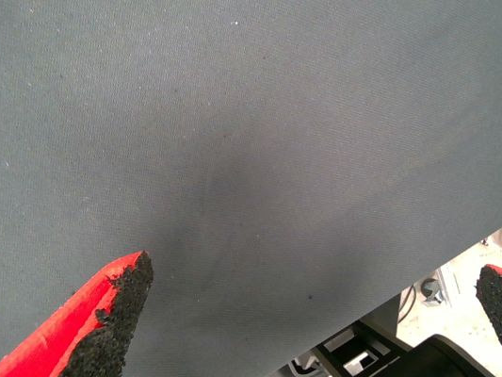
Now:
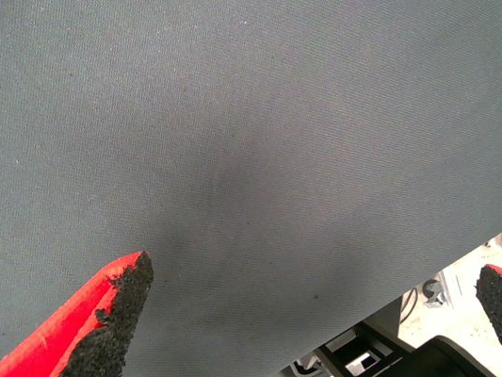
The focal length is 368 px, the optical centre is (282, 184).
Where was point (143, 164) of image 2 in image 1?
[135, 165]
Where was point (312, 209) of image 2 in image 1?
[305, 209]
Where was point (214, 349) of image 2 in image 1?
[208, 350]
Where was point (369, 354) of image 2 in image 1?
[367, 354]
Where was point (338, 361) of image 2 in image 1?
[336, 361]
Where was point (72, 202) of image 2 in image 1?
[64, 204]
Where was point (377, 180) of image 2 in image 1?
[370, 180]
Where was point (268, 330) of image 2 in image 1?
[262, 330]
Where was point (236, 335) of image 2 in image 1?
[230, 335]
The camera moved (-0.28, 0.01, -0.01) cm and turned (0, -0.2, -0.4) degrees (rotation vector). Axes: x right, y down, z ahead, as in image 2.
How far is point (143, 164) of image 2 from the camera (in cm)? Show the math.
In image 1: (135, 165)
Lens distortion: small
Corrected for the turn = (135, 165) rotated by (0, 0.2, 0.4) degrees = (137, 164)
Disparity in x = 137 - 143 = -6 px, too small to triangulate
Depth ≈ 14.7 cm
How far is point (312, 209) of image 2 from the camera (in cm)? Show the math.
In image 1: (305, 209)
Lens distortion: small
Corrected for the turn = (305, 209) rotated by (0, 0.2, 0.4) degrees = (306, 209)
Disparity in x = 306 - 312 = -6 px, too small to triangulate
Depth ≈ 17.5 cm
